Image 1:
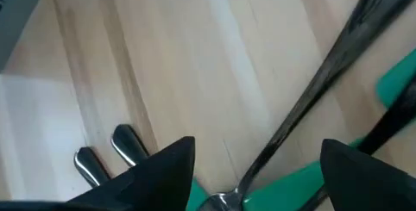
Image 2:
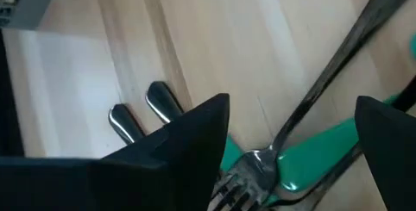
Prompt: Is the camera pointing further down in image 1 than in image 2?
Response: no

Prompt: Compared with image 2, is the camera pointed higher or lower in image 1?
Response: higher

